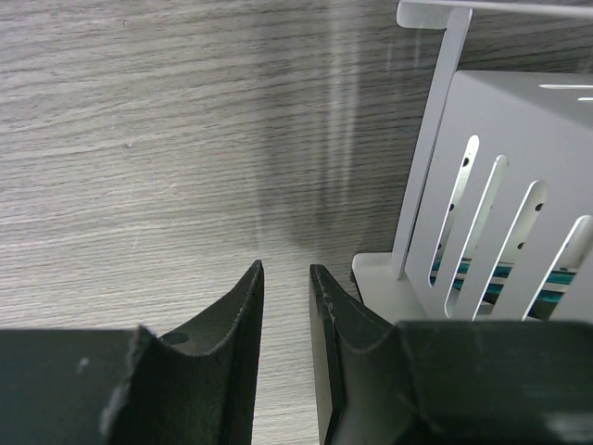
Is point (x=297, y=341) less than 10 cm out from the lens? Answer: nope
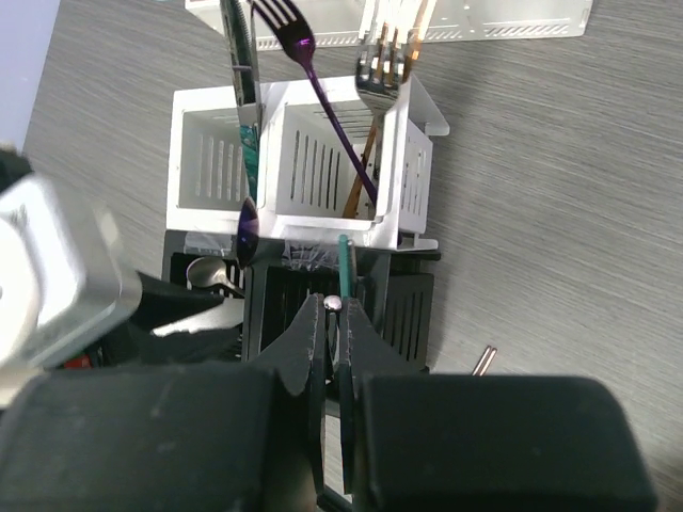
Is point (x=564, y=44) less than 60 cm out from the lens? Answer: yep
